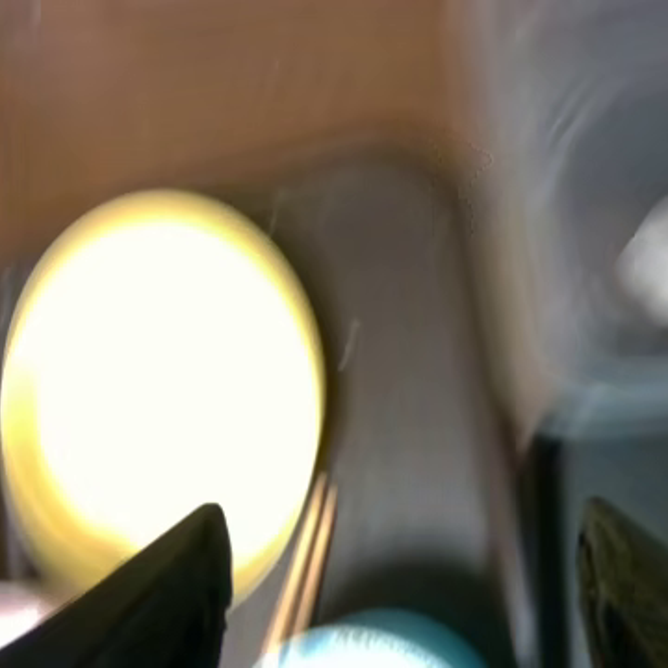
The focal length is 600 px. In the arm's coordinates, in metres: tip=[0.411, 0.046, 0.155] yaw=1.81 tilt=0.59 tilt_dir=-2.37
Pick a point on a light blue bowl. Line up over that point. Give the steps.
Light blue bowl: at (386, 639)
Going straight down, the gripper lands at: (519, 443)
Error right in the picture ≈ -0.045 m
Error up in the picture ≈ -0.071 m
Picture right, in the arm's axes = (cos(yaw), sin(yaw)) = (cos(1.81), sin(1.81)) = (-0.237, 0.972)
Picture up, in the arm's axes = (-sin(yaw), cos(yaw)) = (-0.972, -0.237)
Move = error right × picture right + error up × picture up = -0.045 × (-0.237, 0.972) + (-0.071) × (-0.972, -0.237) = (0.080, -0.027) m
Goal = tip + move = (0.411, 0.046) + (0.080, -0.027) = (0.491, 0.019) m
Distance to move = √(0.080² + (-0.027)²) = 0.084 m
Lined up before the move (within 0.02 m)? 0.084 ≥ 0.02, so no
